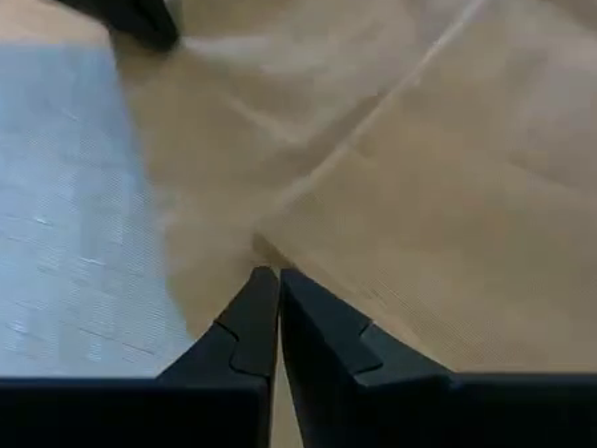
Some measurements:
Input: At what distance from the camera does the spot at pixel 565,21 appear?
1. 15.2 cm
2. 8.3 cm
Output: 1.
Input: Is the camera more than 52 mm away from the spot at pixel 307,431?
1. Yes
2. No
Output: 1.
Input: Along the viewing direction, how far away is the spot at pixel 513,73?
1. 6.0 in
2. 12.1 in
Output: 1.
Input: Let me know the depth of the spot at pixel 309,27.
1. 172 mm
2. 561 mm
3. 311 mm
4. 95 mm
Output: 1.
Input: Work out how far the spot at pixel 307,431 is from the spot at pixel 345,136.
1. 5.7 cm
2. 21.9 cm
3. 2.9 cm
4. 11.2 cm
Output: 4.
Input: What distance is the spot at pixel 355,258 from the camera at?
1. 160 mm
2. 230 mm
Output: 1.
